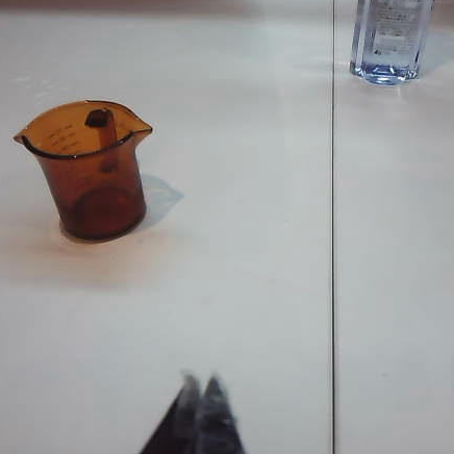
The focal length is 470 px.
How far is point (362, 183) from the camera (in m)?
0.313
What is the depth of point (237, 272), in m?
0.256
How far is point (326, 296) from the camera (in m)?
0.243
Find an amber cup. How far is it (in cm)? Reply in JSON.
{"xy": [83, 142], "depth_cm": 28.5}
